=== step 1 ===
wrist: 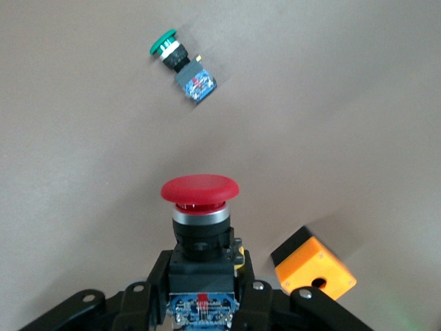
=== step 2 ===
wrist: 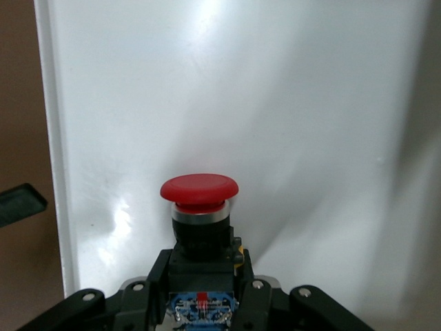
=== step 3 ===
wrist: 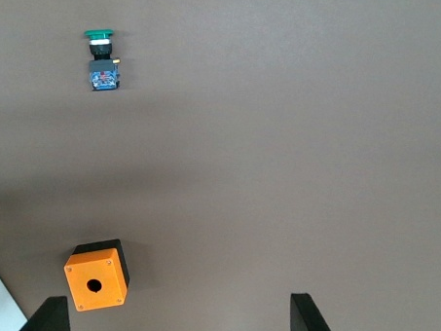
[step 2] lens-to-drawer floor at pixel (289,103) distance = 0.174m
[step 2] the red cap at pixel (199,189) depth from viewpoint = 0.132m
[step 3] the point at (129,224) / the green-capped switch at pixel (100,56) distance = 0.255m
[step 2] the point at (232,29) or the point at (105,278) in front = the point at (232,29)
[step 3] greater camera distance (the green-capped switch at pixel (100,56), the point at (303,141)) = the point at (303,141)
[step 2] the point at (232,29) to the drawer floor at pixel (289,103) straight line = 0.059m
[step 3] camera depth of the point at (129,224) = 0.587m
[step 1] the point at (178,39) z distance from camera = 0.307m
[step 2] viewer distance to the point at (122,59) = 0.170m
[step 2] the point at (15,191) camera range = 0.154m
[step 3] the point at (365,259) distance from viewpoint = 0.637m
